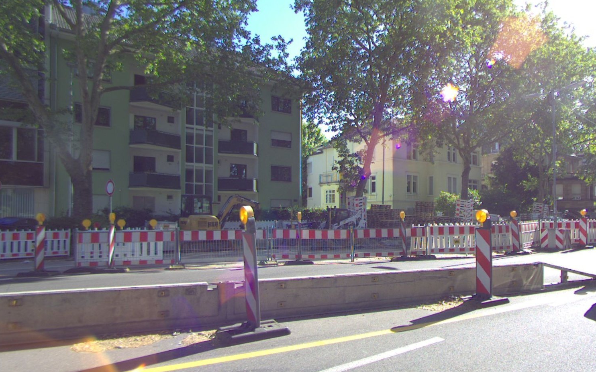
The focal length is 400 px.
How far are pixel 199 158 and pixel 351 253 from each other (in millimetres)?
22173

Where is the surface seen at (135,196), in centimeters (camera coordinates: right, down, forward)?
(-1134, 71, 2866)

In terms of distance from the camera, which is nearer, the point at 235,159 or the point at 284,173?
the point at 235,159

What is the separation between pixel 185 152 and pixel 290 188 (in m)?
9.17

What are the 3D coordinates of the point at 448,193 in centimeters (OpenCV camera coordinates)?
(1561, 73, 3985)

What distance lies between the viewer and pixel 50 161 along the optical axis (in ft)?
82.4

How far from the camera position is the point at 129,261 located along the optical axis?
36.0 feet

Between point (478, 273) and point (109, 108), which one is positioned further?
point (109, 108)

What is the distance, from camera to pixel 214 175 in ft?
101

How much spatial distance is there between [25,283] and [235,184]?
904 inches

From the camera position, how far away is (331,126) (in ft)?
103

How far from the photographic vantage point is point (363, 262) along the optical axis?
1041 centimetres

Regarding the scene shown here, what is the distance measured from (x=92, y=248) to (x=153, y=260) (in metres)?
5.52

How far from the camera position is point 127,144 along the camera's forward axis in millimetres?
28468

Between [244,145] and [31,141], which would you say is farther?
[244,145]

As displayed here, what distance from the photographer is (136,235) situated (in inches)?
436

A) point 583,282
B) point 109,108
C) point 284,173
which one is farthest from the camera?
point 284,173

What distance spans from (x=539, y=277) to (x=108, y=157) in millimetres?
25897

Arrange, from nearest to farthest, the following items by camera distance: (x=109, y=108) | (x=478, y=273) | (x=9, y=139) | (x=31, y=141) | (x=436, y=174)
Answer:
(x=478, y=273)
(x=31, y=141)
(x=109, y=108)
(x=9, y=139)
(x=436, y=174)

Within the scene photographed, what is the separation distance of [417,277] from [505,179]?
4554 centimetres

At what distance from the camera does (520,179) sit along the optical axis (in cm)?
4010

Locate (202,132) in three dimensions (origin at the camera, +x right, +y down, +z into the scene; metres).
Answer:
(-7.08, -3.85, 30.46)

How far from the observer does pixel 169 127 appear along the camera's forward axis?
3009cm
